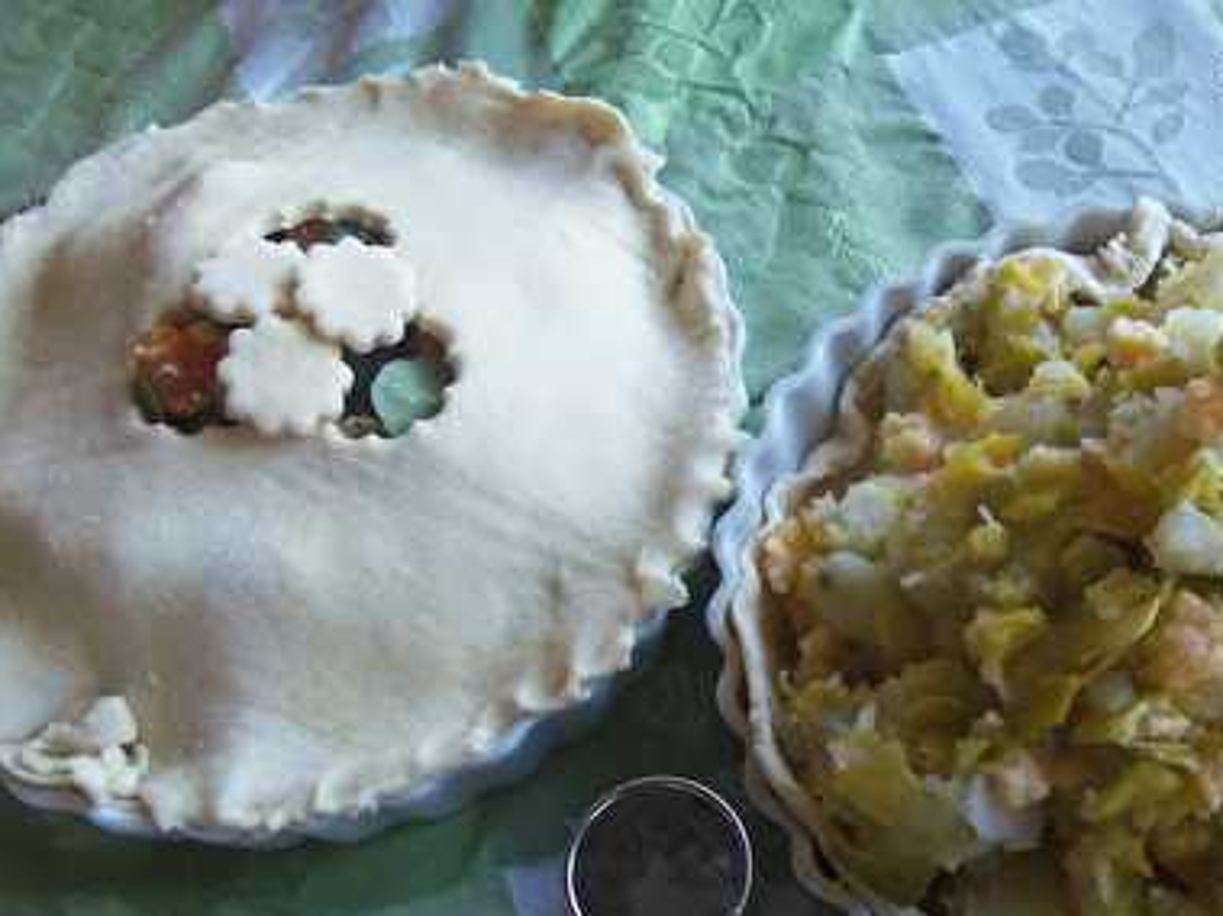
I'd like to know the width of the flower-shaped cutout in dough @ column 282, row 378. [centimeters] Answer: 4 cm
camera to the round metal cookie cutter distance pls
[centimeters] Answer: 76 cm
Could you estimate how far the flower-shaped cutout in dough @ column 282, row 378 is from the camera (centimeters)? Answer: 76 cm
